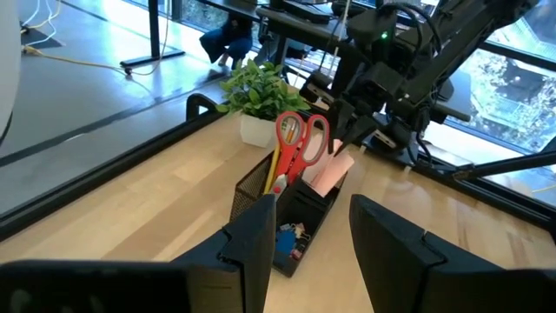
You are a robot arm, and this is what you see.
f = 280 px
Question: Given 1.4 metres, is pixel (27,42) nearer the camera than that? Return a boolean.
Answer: false

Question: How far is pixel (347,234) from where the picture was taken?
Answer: ~0.44 metres

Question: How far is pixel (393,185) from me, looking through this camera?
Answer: ~0.57 metres

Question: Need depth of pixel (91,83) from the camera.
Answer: ~2.35 metres

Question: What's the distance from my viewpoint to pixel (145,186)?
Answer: ~0.43 metres

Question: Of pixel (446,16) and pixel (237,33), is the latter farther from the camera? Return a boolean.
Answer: true

